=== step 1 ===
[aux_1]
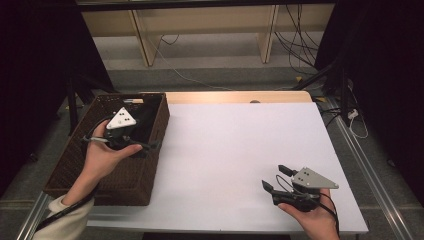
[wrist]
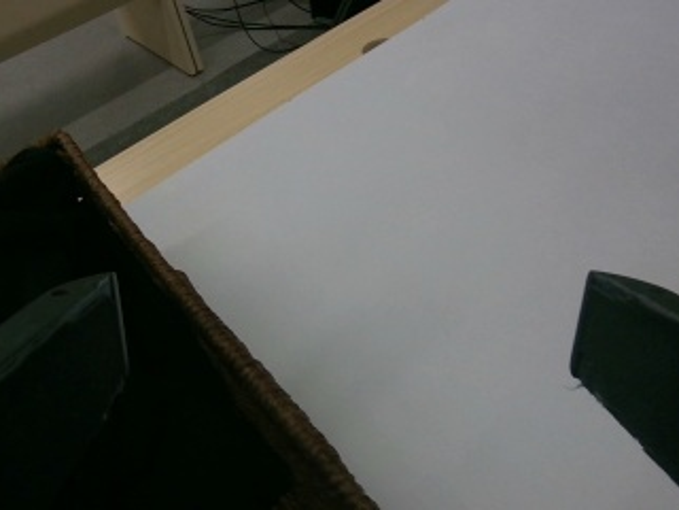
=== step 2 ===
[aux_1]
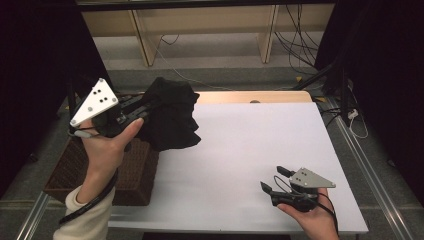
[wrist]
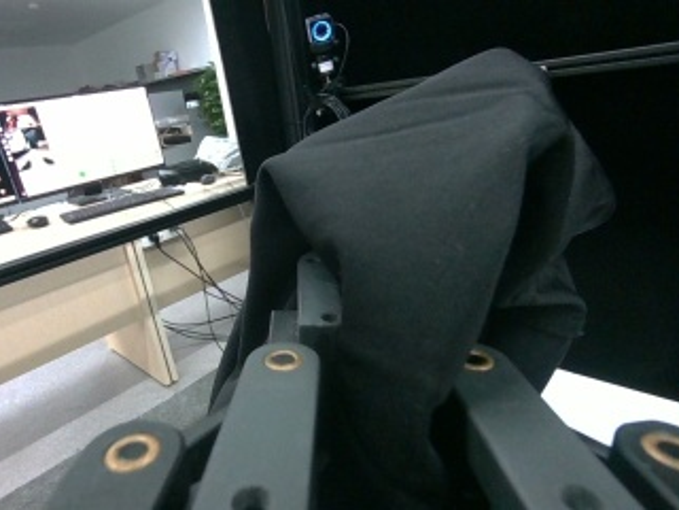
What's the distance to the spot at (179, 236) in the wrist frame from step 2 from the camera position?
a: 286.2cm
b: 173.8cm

b: 173.8cm

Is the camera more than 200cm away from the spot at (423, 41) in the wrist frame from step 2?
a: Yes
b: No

b: No

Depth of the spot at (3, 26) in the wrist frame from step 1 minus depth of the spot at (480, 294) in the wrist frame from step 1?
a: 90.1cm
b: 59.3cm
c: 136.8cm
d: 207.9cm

a: 90.1cm

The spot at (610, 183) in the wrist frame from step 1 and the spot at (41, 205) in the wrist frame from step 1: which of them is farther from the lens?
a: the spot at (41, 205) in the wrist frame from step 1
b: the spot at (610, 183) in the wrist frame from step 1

b: the spot at (610, 183) in the wrist frame from step 1

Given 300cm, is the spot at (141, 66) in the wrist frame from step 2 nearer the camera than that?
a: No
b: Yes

a: No

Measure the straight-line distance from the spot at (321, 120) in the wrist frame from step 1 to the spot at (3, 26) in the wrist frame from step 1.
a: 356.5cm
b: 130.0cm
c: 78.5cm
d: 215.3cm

b: 130.0cm

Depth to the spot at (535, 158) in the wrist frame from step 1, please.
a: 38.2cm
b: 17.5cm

a: 38.2cm

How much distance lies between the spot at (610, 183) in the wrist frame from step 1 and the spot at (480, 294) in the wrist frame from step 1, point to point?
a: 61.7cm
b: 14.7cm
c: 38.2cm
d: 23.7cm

b: 14.7cm

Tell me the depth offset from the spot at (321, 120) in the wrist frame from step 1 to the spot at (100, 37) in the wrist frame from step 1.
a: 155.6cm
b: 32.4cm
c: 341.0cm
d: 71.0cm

a: 155.6cm

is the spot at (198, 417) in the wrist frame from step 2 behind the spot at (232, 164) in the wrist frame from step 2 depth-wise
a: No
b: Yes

a: No

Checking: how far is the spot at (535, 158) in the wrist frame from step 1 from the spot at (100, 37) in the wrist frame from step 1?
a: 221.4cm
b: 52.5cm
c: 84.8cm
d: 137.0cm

a: 221.4cm

